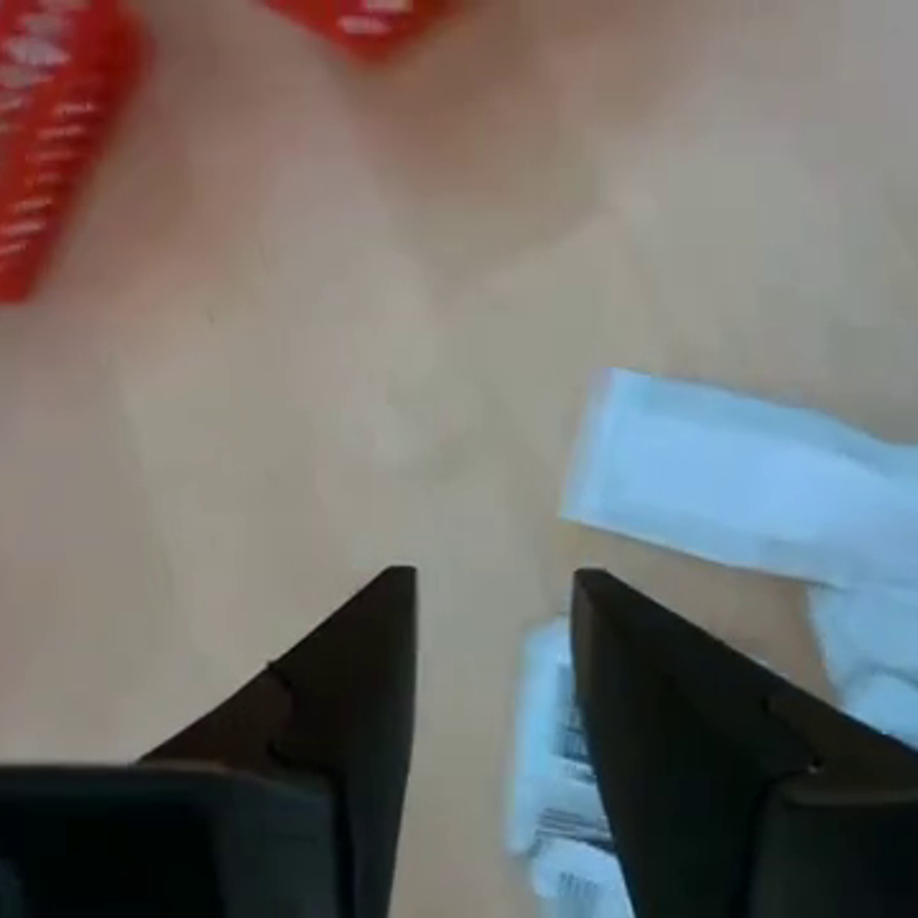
Query: would 200 millimeters of forward travel leave the gripper short of the small white packet at pixel 725,475
Answer yes or no.
Result: No.
Query: What side-to-side motion aligns the claw with the small white packet at pixel 725,475 in mm? No need to be exact.
Result: Right by 62 millimeters.
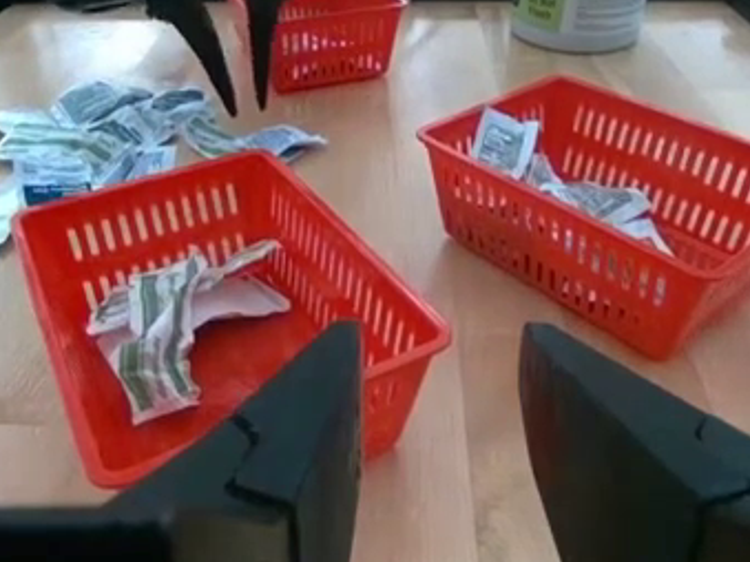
Query: would 400 millimeters of forward travel leave the gripper short of the lower-centre basket at pixel 228,202
Answer yes or no.
Result: No.
Query: What side-to-side motion aligns the claw with the lower-centre basket at pixel 228,202 in mm? No need to be exact.
Result: Left by 71 millimeters.
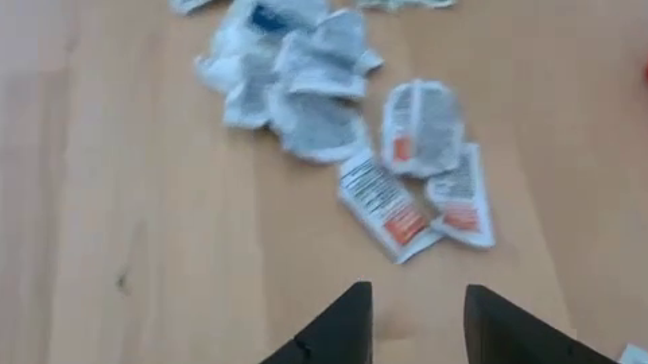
Query: would 50 millimeters of forward travel leave the gripper short of the white printed packet at pixel 375,196
Answer yes or no.
Result: Yes.
Query: What side-to-side motion aligns the claw with the white printed packet at pixel 375,196 in mm? No need to be exact.
Result: Left by 15 millimeters.
